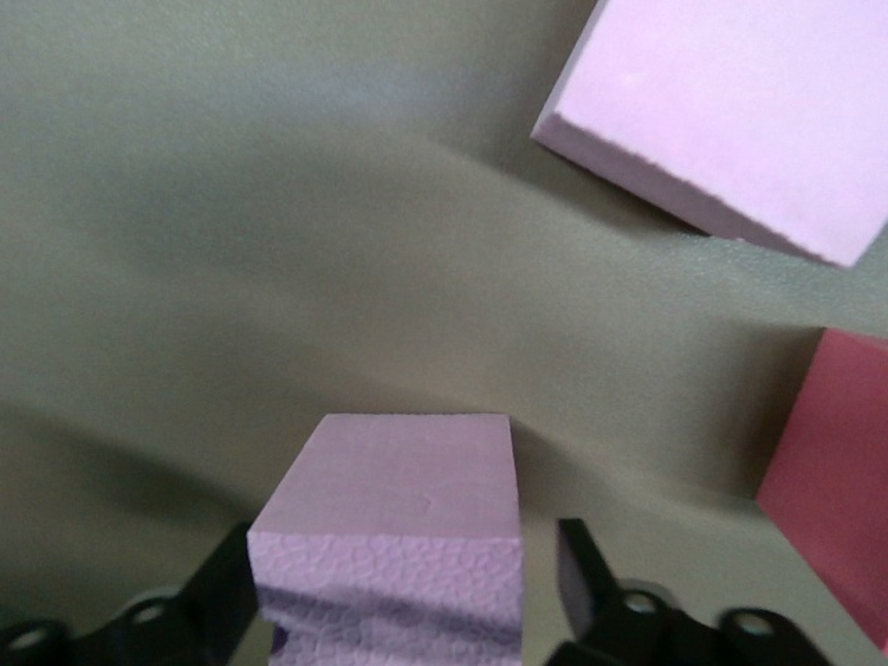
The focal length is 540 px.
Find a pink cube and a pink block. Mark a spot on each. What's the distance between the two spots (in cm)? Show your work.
Pink cube: pixel (386, 551), depth ≈ 10.4 cm
Pink block: pixel (824, 489), depth ≈ 13.7 cm
Difference across the image ≈ 10.9 cm
Depth difference = 13.7 - 10.4 = 3.3 cm
Total distance = sqrt(difference across the image^2 + depth difference^2) = sqrt(10.9^2 + 3.3^2) = 11.4 cm
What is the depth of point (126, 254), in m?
0.16
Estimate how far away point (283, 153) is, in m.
0.15
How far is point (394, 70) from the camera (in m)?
0.14
